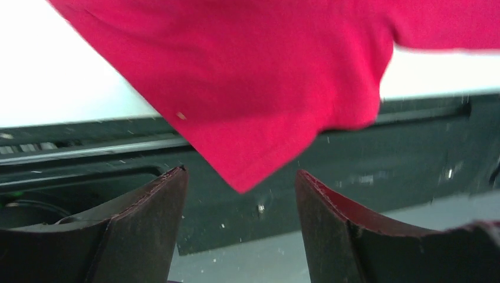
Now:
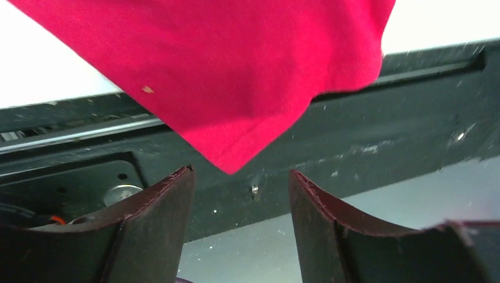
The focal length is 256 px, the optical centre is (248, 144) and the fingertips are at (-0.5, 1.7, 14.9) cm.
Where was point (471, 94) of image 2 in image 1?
[459, 137]
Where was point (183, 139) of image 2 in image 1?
[204, 159]
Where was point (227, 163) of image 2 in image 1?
[239, 183]
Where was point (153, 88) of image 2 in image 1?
[185, 115]
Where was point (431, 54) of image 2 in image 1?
[424, 101]
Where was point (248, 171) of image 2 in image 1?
[256, 192]
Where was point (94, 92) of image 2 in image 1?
[131, 112]
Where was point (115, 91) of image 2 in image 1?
[152, 114]
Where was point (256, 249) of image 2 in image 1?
[256, 266]
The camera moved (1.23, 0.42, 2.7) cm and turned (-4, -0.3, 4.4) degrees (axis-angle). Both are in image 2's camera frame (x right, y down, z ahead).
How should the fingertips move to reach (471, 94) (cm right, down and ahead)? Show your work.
Match in image 1: (459, 137)
Lens distortion: small
With the camera's turn undone = (459, 137) rotated by (4, 0.3, -4.4) degrees = (461, 103)
Shift in x = 461 - 471 = -10 px
Pixels from centre = 461 - 248 = 213 px
Depth = (focal length * move right - pixels from centre * move ahead) / shift = (256 * 1.23 - 213 * 2.7) / (-10) = (314.88 - 575.1) / (-10) = -260.22 / (-10) = 26.0 cm
Right of the camera ~ 23.1 cm
Down from the camera ~ -5.2 cm
Offset = (right, down, depth) - fingertips = (23.1, -5.2, 26.0) - (-0.5, 1.7, 14.9) = (23.6, -6.9, 11.1) cm
Between the fingers? no
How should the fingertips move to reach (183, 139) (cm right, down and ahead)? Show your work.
Match in image 1: (204, 159)
Lens distortion: small
With the camera's turn undone = (204, 159) rotated by (4, 0.3, -4.4) degrees = (206, 144)
Shift in x = 206 - 183 = 23 px
Pixels from centre = 206 - 248 = -42 px
Depth = (focal length * move right - pixels from centre * move ahead) / shift = (256 * 1.23 - (-42) * 2.7) / 23 = (314.88 - (-113.4)) / 23 = 428.28 / 23 = 18.6 cm
Right of the camera = (x - centre x) * depth / focal length = (183 - 248) * 18.6 / 256 = -4.7 cm
Down from the camera = (y - centre y) * depth / focal length = (139 - 144) * 18.6 / 256 = -0.4 cm
Offset = (right, down, depth) - fingertips = (-4.7, -0.4, 18.6) - (-0.5, 1.7, 14.9) = (-4.2, -2.1, 3.7) cm
Between the fingers? no
